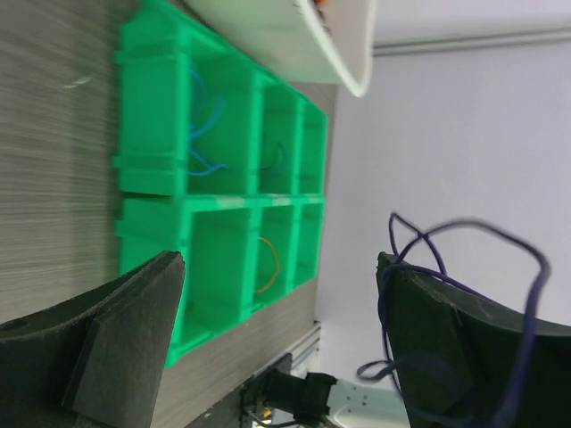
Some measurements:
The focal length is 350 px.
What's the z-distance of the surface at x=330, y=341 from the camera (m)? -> 0.930 metres
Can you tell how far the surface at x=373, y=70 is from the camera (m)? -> 0.897 metres
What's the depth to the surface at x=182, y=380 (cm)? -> 43.1 centimetres
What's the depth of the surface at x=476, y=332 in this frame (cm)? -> 7.2 centimetres
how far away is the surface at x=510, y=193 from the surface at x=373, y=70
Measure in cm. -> 44.4 centimetres
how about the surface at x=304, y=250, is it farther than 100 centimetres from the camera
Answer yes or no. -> No
